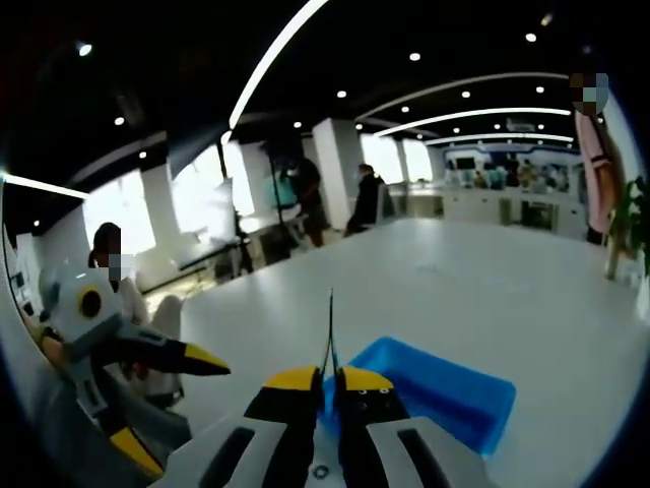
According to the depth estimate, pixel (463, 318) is 30 cm from the camera.
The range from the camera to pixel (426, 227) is 90 cm.
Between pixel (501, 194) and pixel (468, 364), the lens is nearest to pixel (468, 364).
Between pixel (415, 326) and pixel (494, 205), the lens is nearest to pixel (415, 326).
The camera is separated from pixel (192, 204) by 323 cm.
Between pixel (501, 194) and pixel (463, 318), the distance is 251 cm.
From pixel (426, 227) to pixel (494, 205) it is 163 cm.
